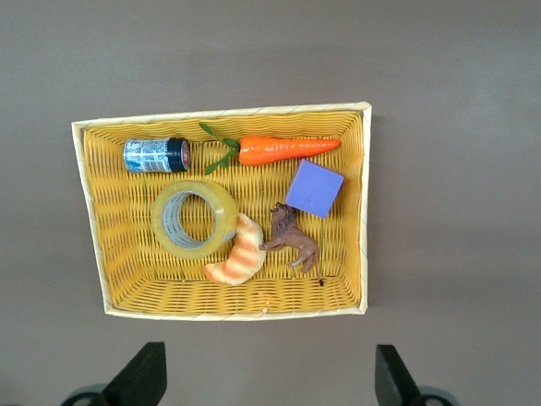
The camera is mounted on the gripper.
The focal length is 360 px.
Question: For alignment with the striped croissant toy, would you move the gripper left or right?
Answer: left

Question: Which way and how far, horizontally and vertically, to line the fingers up with the toy carrot? Report lengths in cm.
Answer: left by 4.4 and up by 11.8

Question: In the wrist camera image, what side-to-side and up-down translation aligns the tool tip with the tape? Report lengths in cm.
Answer: left by 16.6 and up by 0.3

Question: Relative to my fingertips, how far to the side is the purple block? Report lengths in cm.
Answer: right by 3.7

Question: How far is the purple block from the tool's pointing line, up or down, in the wrist camera image? Report lengths in cm.
Answer: up by 7.1

Question: Would a 20 centimetres advance of the TCP along its approach vector fall short of the striped croissant toy?
Answer: yes

Question: How far away along the pointing direction is the purple block from the gripper fingertips? Report lengths in cm. Just the number.
Answer: 32.1

